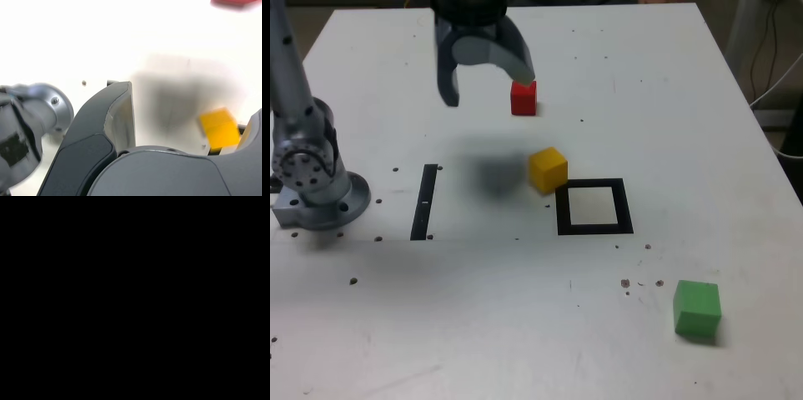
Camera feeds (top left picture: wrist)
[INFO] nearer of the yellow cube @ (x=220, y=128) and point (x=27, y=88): The yellow cube @ (x=220, y=128).
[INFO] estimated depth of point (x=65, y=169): 63 mm.
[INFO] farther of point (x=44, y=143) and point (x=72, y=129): Point (x=44, y=143).
